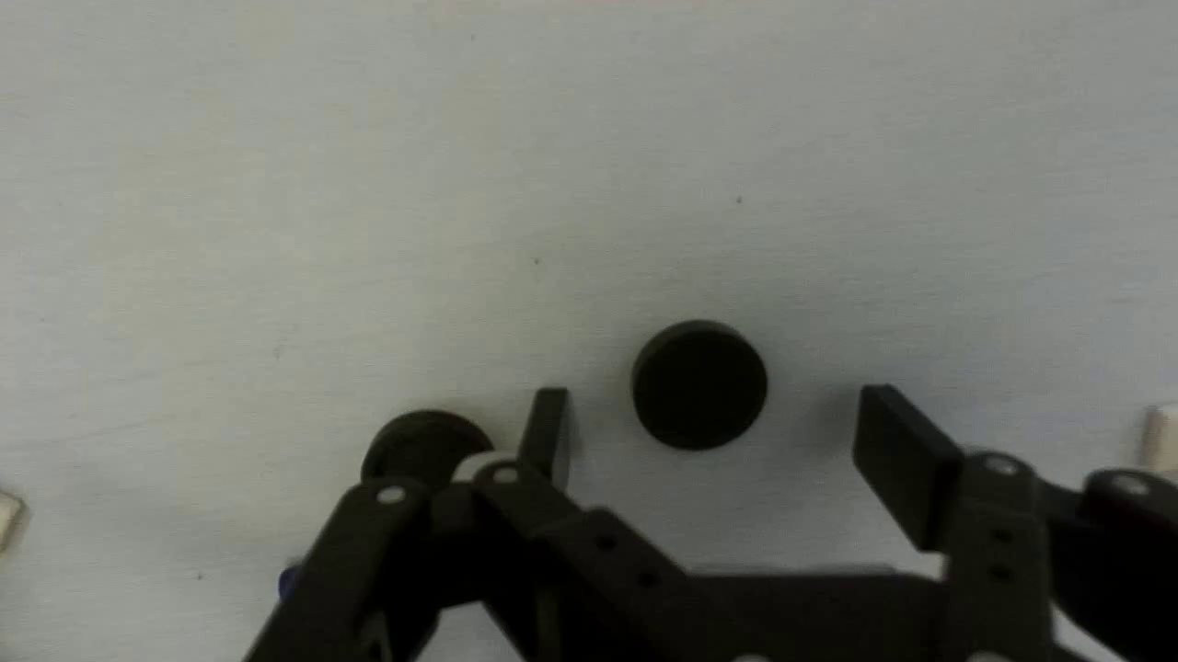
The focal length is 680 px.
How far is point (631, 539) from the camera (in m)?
0.096
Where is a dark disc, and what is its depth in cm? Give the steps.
Location: (699, 385)
Opposite edges: (649, 434), (744, 339)
Apparent size = sqrt((744 - 649)^2 + (434 - 339)^2) = 134 px
Actual size ≈ 3.1 cm
Distance = focal length * actual size / apparent size = 680 * 3.1 / 134 = 15.7 cm
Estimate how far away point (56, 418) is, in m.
0.153
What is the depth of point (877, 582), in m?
0.096
